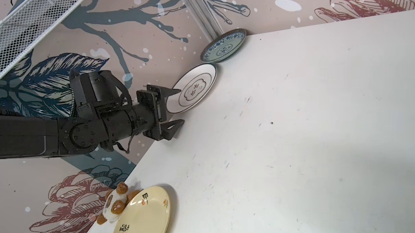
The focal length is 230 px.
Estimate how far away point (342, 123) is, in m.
0.34
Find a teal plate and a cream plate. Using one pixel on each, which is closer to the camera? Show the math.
Teal plate: at (223, 45), depth ≈ 67.7 cm
Cream plate: at (141, 232), depth ≈ 44.3 cm
Comparison: 44.3 < 67.7
Answer: cream plate
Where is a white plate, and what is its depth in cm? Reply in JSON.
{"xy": [197, 91], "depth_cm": 63.4}
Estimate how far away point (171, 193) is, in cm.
46.2
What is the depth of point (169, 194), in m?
0.47
